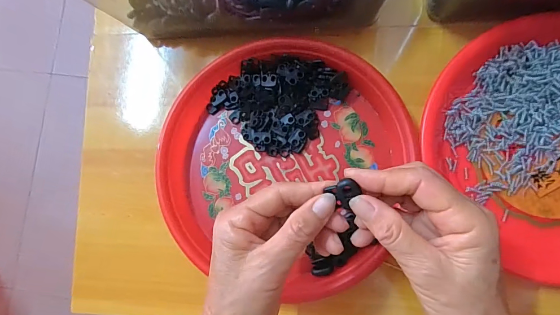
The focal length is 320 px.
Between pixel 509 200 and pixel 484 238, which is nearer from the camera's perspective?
pixel 484 238

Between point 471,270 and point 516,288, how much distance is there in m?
0.17

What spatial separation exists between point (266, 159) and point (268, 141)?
0.75 inches

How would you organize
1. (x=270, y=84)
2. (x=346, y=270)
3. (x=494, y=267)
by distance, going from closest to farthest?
(x=494, y=267), (x=346, y=270), (x=270, y=84)

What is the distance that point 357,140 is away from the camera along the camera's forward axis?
0.32 meters

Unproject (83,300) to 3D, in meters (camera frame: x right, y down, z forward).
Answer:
(-0.214, 0.157, 0.350)

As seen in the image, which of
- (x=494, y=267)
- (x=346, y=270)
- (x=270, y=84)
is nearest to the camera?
(x=494, y=267)

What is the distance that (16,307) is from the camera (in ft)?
2.96

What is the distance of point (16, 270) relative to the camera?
0.93 metres

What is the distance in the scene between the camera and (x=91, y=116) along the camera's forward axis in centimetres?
36.9

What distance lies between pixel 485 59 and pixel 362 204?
0.686 ft

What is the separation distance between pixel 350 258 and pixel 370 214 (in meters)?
0.11

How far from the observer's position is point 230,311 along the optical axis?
194 mm

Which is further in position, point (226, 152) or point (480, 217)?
point (226, 152)

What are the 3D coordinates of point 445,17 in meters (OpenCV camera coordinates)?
(0.159, -0.134, 0.318)

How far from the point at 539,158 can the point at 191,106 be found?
13.11 inches

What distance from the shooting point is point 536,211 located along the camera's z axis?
0.953 ft

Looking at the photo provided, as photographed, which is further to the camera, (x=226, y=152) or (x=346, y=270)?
(x=226, y=152)

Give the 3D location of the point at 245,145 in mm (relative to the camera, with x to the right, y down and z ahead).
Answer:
(-34, -11, 333)

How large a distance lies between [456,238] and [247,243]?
126 mm

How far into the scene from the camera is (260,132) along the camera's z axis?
322 millimetres

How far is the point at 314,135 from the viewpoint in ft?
1.06

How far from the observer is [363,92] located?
0.33m
